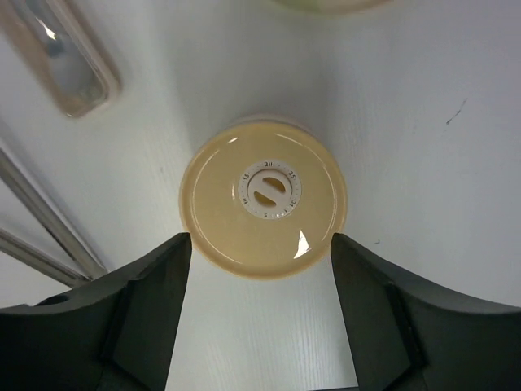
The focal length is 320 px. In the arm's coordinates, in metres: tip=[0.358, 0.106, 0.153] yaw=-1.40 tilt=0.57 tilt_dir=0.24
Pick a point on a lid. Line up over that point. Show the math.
Lid: pixel (263, 199)
Spot straight below the gripper: (265, 197)
Offset right in the picture ≈ -0.001 m
Offset up in the picture ≈ -0.002 m
Picture right, in the arm's axes = (cos(yaw), sin(yaw)) = (cos(-1.40), sin(-1.40)) = (0.170, -0.985)
Picture up, in the arm's axes = (-sin(yaw), cos(yaw)) = (0.985, 0.170)
Move = offset right × picture right + offset up × picture up = -0.001 × (0.170, -0.985) + (-0.002) × (0.985, 0.170) = (-0.002, 0.001) m
Target = tip + move = (0.358, 0.106) + (-0.002, 0.001) = (0.356, 0.107) m
Length of the move = √((-0.002)² + 0.001²) = 0.002 m
Lined up before the move (within 0.02 m)? 0.002 < 0.02, so yes
